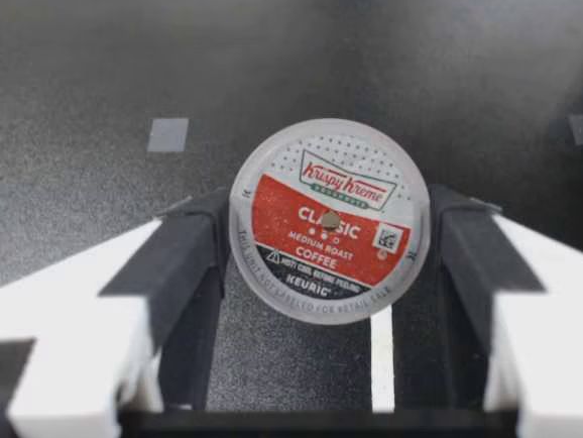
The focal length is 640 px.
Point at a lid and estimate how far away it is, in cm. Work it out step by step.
Pixel: (330, 212)
Edge pixels: (329, 119), (329, 323)
Apparent size = 323 - 119 = 204 px
Actual size ≈ 3.8 cm
Distance = focal length * actual size / apparent size = 640 * 3.8 / 204 = 11.9 cm
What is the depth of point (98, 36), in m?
0.367
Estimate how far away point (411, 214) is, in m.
0.118
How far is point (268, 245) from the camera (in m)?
0.120
